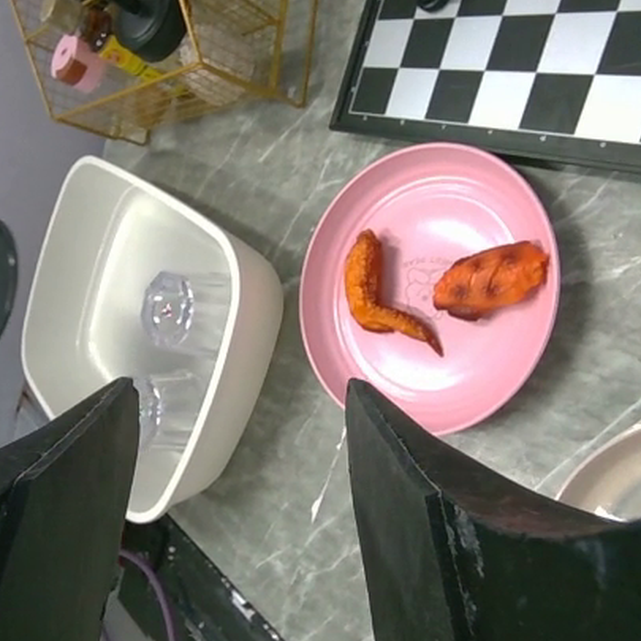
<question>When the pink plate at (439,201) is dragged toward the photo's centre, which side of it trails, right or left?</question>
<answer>right</answer>
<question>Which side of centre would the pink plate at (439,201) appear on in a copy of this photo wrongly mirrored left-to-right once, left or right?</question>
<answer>left</answer>
